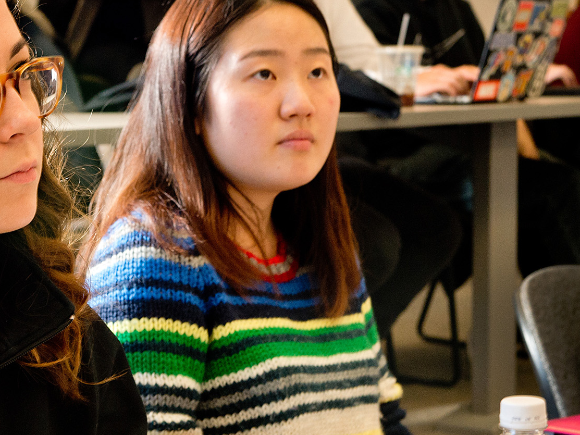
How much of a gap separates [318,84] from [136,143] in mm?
244

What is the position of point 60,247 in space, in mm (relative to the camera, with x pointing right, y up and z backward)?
(-227, -30, -1117)

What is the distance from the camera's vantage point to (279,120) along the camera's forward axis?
1.42 meters

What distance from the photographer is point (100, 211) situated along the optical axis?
4.70 feet

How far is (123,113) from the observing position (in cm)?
252

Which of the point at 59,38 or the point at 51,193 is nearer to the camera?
the point at 51,193

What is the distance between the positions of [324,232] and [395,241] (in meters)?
1.16

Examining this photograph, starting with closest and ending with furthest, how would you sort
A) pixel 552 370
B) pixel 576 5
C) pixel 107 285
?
1. pixel 107 285
2. pixel 552 370
3. pixel 576 5

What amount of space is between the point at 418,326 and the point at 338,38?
1.08m

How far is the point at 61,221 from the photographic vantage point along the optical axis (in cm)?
116

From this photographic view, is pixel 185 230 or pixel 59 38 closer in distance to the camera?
pixel 185 230

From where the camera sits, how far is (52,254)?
3.62 ft

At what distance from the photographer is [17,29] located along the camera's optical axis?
0.96 meters

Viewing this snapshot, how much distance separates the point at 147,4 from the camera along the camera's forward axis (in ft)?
12.6

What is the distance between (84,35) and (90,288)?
264 cm

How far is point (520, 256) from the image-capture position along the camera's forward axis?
356 cm

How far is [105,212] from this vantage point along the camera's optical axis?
141cm

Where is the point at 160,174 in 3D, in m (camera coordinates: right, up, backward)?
(-0.16, 0.05, -1.44)

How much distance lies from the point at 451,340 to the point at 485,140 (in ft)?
2.97

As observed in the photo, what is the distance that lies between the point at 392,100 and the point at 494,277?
2.25 ft

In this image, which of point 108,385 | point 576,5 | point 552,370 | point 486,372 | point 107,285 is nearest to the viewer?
point 108,385

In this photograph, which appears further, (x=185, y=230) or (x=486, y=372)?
(x=486, y=372)

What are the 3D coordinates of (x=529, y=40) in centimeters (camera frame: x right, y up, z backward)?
(62, 46, -305)
